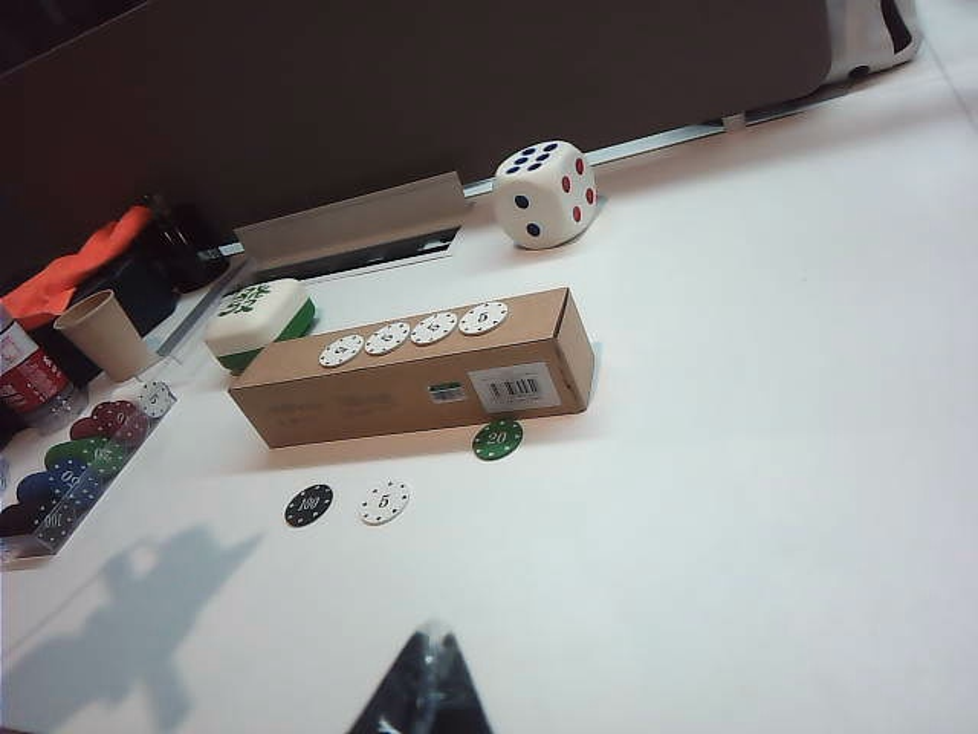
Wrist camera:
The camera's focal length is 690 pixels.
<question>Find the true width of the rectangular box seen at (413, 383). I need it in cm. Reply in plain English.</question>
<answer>Measured across, the rectangular box seen at (413, 383) comes to 9.1cm.</answer>
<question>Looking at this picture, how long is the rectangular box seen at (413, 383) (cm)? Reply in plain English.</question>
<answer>The overall length of the rectangular box seen at (413, 383) works out to 29.8cm.</answer>
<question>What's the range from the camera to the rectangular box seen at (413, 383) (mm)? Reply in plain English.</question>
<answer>The z-distance from the camera to the rectangular box seen at (413, 383) is 520mm.</answer>
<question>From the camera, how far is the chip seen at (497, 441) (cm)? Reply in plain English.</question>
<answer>Looking through the camera, the chip seen at (497, 441) is about 50.3cm away.</answer>
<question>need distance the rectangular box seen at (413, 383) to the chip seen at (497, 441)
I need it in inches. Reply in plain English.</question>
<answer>The estimated distance from the chip seen at (497, 441) to the rectangular box seen at (413, 383) is 3.0in.</answer>
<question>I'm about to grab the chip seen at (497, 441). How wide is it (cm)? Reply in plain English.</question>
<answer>The chip seen at (497, 441) is roughly 3.9cm across.</answer>
